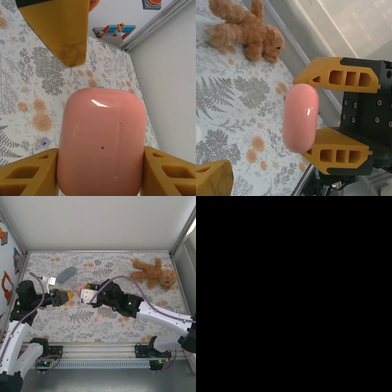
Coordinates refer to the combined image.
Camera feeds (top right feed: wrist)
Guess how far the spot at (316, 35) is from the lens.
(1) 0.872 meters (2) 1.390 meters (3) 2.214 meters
(1)
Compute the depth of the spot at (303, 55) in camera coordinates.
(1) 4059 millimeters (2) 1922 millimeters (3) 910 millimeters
(3)
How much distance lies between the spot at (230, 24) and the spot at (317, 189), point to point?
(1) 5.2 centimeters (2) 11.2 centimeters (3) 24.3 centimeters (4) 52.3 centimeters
(4)
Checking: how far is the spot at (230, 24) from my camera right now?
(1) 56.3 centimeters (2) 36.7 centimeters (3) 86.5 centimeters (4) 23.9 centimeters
(1)
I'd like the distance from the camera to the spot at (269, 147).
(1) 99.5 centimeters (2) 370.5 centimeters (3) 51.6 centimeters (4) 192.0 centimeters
(3)
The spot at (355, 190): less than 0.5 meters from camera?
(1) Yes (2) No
(2)
